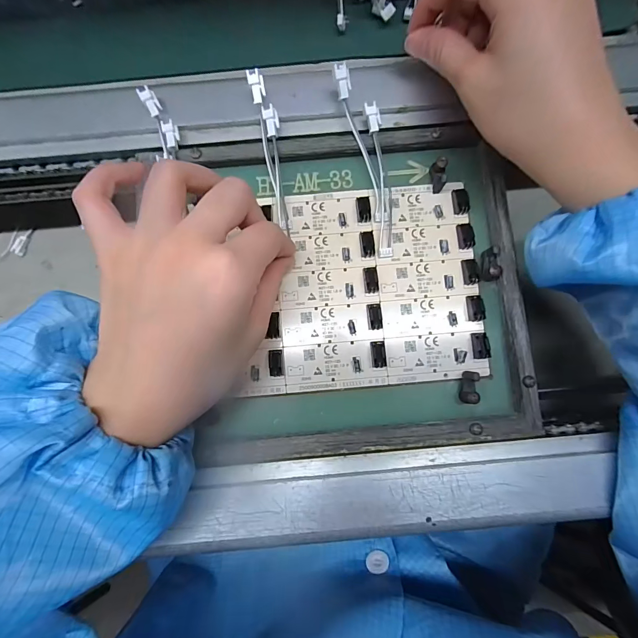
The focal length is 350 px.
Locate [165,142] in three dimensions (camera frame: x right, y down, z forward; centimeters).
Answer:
(-9.9, -11.4, 22.7)

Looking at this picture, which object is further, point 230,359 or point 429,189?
point 429,189

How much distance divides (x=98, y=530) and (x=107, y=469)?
0.038 metres

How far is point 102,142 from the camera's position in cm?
23.7

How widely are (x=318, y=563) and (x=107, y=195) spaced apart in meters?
0.337

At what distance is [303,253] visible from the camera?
23.4cm

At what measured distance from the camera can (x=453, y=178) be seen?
0.795ft

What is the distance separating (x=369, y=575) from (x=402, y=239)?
28.1cm

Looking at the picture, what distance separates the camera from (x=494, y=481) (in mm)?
207

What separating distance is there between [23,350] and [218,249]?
0.089 meters

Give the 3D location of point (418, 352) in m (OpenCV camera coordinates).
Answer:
(0.064, 0.022, 0.226)

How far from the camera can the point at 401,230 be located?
0.771 feet

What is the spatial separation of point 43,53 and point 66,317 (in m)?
0.234

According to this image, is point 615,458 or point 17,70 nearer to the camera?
point 615,458

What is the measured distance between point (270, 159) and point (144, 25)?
145 mm

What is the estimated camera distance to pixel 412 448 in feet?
0.716

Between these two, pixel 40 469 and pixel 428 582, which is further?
pixel 428 582

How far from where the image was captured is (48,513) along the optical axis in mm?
142

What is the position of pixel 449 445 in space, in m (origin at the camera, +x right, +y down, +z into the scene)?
(0.081, 0.078, 0.218)

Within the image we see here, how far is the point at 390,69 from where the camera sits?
0.247m

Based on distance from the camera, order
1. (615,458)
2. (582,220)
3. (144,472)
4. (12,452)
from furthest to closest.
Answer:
(615,458) → (582,220) → (144,472) → (12,452)

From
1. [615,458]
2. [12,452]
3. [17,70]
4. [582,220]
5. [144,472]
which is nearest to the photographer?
[12,452]

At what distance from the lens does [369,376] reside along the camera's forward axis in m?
0.225
